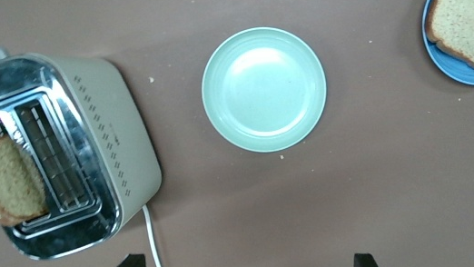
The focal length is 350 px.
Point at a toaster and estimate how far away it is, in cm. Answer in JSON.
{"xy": [65, 108], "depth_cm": 41.1}
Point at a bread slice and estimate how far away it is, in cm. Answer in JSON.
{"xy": [471, 22], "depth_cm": 53.0}
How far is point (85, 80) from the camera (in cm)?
45.5
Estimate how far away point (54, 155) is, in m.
0.440
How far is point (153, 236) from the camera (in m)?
0.628
